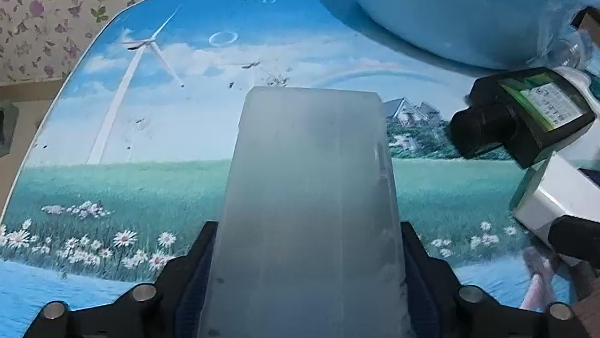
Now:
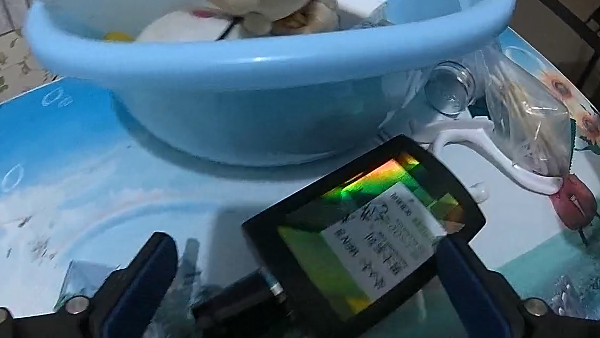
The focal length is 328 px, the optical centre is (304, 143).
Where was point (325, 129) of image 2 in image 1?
[519, 40]
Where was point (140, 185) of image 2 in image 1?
[374, 58]
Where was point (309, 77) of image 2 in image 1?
out of view
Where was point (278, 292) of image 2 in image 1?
[510, 111]
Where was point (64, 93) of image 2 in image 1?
out of view
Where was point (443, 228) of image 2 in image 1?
[578, 110]
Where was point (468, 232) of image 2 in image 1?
[589, 118]
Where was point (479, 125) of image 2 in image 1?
[582, 79]
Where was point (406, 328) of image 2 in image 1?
hidden
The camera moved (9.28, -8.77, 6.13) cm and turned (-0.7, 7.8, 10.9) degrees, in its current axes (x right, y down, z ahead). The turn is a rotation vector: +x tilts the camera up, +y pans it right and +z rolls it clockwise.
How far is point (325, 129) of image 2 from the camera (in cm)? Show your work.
In image 1: (519, 40)
Lens distortion: too large to triangulate
Depth by eye ~ 12.9 cm
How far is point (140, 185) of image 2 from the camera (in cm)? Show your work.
In image 1: (374, 58)
Lens distortion: too large to triangulate
Depth by eye ~ 15.6 cm
